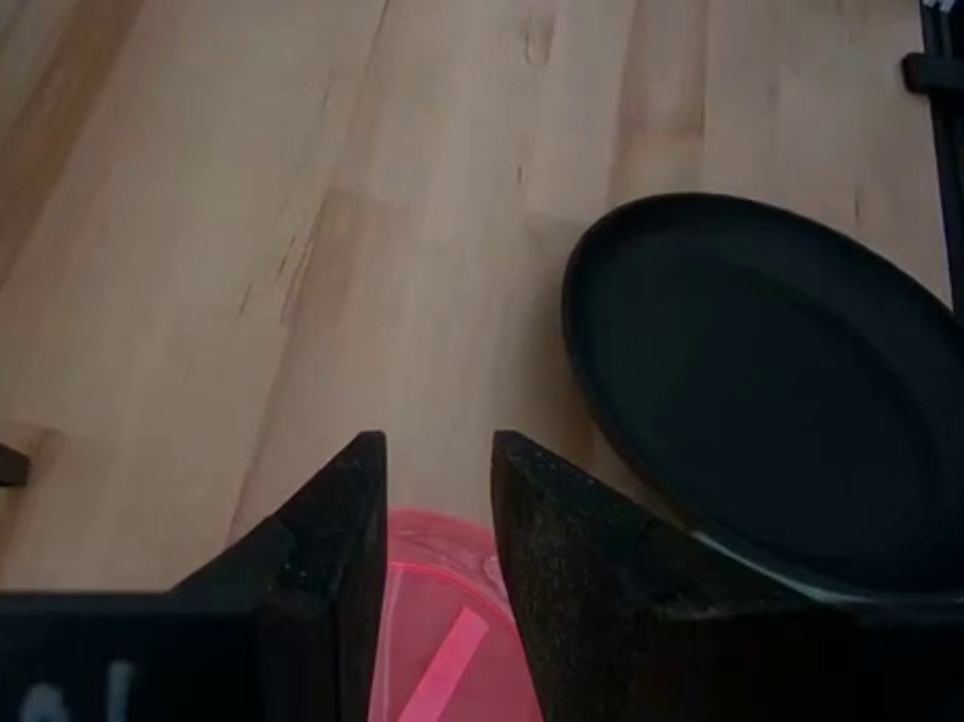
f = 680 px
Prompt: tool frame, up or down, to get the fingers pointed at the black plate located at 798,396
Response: Down

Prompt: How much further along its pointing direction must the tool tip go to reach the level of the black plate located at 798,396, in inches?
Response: About 6.9 in

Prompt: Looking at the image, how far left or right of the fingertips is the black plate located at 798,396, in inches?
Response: Right: 6.7 in

